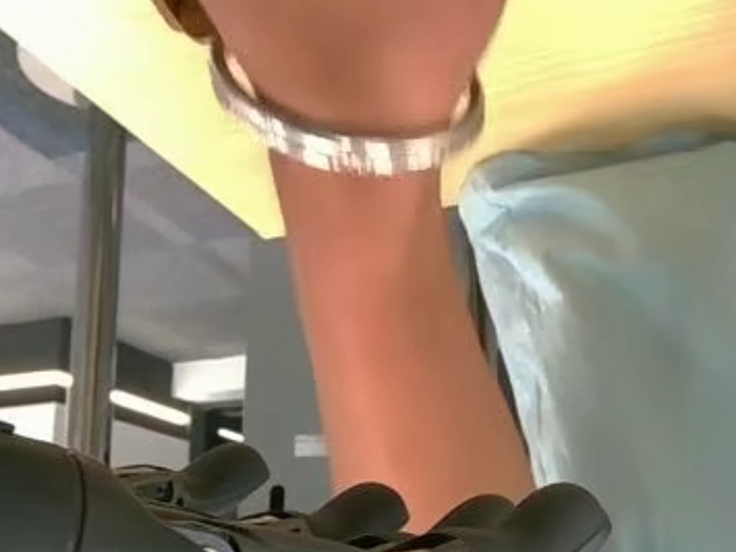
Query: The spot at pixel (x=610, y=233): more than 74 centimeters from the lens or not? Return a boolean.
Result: false
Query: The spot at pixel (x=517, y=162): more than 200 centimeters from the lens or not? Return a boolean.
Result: false
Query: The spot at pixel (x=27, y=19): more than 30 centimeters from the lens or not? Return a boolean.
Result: true
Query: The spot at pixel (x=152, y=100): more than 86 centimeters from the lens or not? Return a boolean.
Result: false
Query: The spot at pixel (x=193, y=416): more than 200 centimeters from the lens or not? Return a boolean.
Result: true
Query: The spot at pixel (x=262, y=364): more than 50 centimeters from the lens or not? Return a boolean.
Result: true
